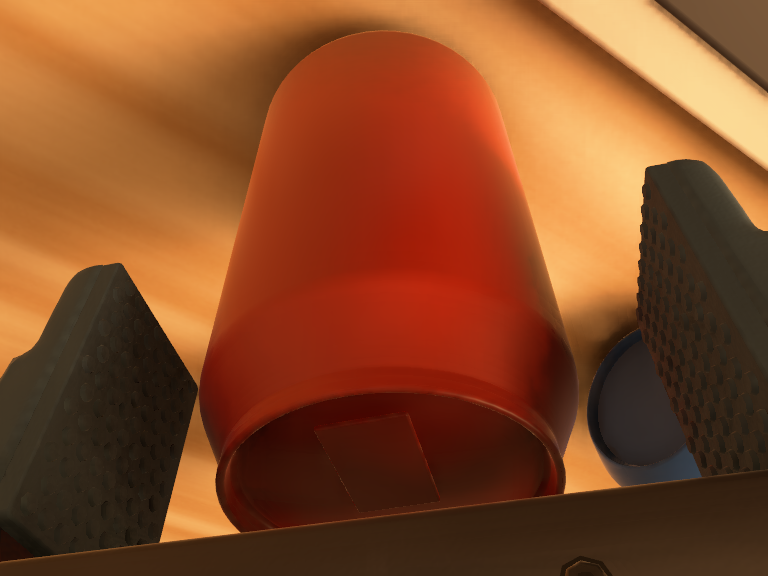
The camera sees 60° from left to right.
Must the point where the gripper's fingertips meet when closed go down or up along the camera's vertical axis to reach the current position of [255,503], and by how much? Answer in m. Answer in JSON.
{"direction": "down", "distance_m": 0.035}

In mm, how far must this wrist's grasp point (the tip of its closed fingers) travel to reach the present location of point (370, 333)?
40

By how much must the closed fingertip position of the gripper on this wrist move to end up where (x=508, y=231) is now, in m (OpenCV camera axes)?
(0.020, -0.010, -0.017)

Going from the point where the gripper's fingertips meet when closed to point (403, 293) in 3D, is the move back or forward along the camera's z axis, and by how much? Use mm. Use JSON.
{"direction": "back", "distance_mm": 37}

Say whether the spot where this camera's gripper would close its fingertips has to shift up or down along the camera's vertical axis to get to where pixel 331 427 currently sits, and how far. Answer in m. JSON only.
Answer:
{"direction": "down", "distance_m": 0.019}

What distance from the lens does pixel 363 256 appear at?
99mm

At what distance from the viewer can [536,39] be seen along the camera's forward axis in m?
0.18

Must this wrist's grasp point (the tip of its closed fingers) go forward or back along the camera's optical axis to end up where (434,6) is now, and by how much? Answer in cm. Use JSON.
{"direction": "forward", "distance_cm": 4.0}

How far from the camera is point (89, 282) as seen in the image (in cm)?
12.1

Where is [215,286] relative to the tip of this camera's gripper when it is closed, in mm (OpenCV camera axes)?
(-61, -1, 104)

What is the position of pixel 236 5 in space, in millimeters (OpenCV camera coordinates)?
(-38, -72, 171)

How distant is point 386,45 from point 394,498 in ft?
0.34

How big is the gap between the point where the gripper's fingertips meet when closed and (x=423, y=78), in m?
0.05

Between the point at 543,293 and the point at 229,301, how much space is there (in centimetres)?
5.2

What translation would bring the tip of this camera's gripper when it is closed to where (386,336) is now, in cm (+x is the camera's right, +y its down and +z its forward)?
(-0.1, 0.6, -4.0)

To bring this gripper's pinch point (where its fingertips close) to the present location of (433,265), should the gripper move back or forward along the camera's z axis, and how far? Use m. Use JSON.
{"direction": "back", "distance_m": 0.034}

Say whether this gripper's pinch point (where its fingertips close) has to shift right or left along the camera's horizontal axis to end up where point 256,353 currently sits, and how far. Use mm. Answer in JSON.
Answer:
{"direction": "left", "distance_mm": 20}

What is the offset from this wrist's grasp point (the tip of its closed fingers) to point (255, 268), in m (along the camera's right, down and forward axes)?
(-0.022, -0.004, -0.022)

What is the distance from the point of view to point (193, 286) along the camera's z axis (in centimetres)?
23.5

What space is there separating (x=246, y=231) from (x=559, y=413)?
6.4 centimetres
